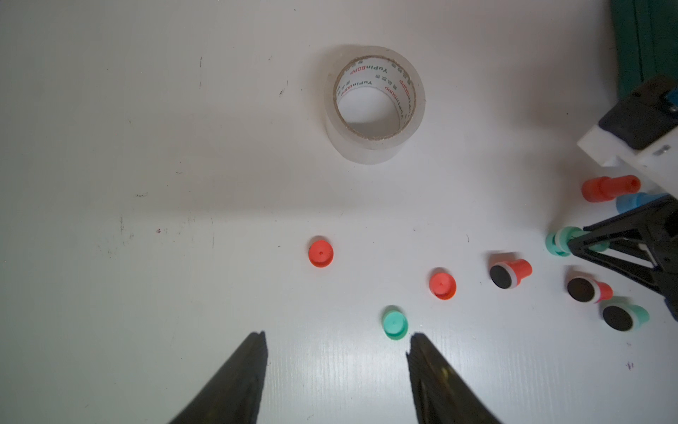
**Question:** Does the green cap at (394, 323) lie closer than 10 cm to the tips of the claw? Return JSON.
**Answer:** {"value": false}

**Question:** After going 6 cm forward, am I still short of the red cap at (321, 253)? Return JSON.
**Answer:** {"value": true}

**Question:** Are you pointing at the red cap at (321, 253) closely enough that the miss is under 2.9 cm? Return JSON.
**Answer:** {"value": false}

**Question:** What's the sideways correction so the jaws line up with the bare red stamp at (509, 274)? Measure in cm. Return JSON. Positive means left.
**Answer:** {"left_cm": -17.1}

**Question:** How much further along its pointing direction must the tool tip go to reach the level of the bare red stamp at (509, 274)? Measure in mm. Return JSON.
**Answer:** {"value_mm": 122}

